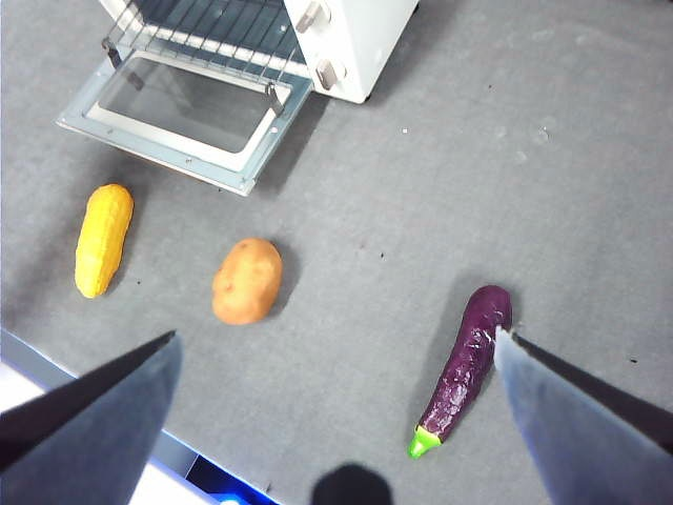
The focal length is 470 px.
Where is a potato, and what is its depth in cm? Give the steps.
Location: (247, 281)
Edge pixels: (247, 238), (247, 323)
Apparent size = 323 - 238 = 85 px
Actual size: about 8.7 cm
Distance from the camera = focal length * actual size / apparent size = 470 * 8.7 / 85 = 48.1 cm
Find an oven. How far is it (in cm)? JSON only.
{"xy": [352, 38], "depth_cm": 45.7}
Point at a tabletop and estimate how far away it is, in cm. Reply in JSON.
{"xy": [442, 180], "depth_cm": 51.8}
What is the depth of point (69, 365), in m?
0.522
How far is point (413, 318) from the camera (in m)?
0.473
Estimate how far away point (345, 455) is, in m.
0.441
